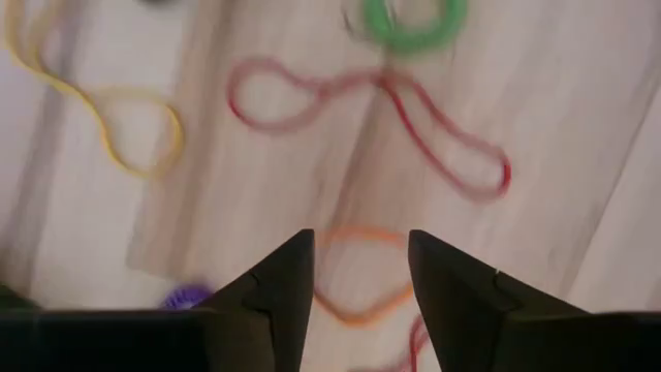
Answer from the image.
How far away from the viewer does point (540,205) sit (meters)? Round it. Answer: The camera is 0.17 meters from point (540,205).
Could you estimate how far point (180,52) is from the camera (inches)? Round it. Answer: That's 6 inches.
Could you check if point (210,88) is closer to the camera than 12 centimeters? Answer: no
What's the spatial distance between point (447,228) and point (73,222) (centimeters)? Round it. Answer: Somewhere around 19 centimeters.
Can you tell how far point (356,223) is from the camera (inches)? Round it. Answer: 7 inches, roughly.
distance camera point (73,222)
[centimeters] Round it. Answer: Estimated at 16 centimeters.
